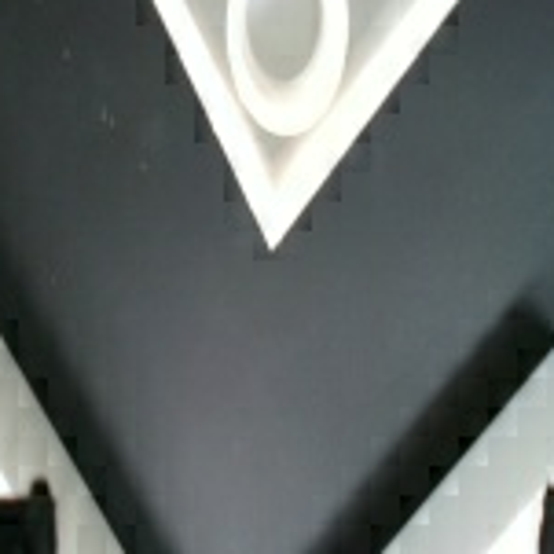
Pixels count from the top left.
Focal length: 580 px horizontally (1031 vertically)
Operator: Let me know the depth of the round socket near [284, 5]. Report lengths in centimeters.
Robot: Close to 17.5 cm.
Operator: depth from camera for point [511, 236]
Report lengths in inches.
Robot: Its depth is about 7.8 in.
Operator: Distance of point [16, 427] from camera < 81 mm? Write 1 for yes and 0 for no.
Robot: 0
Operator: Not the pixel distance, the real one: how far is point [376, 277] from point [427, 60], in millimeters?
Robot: Around 43 mm.
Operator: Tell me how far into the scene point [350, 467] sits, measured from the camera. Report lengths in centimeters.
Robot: Close to 21.0 cm.
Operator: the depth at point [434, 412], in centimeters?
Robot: Close to 20.8 cm.
